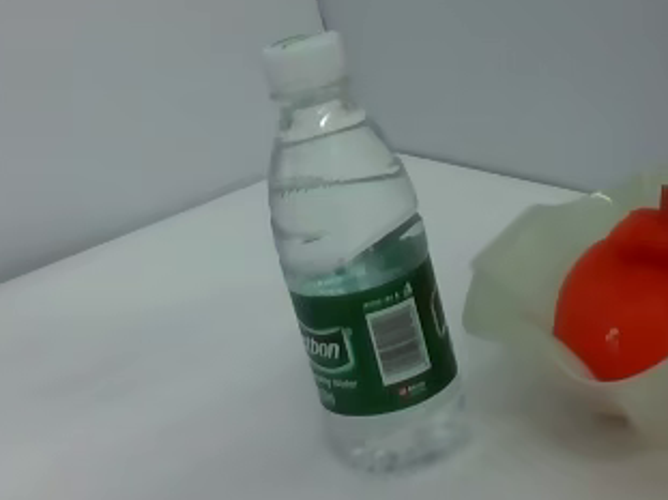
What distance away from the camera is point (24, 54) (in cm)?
92.4

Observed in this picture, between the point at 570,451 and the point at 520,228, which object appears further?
the point at 520,228

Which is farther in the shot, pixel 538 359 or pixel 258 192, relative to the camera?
pixel 258 192

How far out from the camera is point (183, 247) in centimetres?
90.7

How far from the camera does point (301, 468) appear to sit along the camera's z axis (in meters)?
0.568

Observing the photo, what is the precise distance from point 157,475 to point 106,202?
0.412m

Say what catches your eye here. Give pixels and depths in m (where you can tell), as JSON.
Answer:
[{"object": "clear bottle", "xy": [359, 301]}, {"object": "orange", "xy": [660, 288], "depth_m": 0.517}]

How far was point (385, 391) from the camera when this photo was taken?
52.5 centimetres

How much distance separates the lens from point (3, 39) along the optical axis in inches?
36.01

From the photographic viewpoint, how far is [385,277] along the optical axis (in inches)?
20.16

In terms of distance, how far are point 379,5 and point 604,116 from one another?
0.790 ft

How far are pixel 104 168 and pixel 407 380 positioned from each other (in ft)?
1.639

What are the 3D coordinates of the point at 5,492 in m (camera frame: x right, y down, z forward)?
(-0.153, 0.112, 0.620)

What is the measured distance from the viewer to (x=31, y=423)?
2.251ft

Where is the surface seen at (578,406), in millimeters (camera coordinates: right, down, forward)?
(104, 67, 556)

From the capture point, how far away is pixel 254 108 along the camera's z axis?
1.011m

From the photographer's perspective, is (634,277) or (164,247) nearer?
(634,277)

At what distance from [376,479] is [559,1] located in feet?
1.093
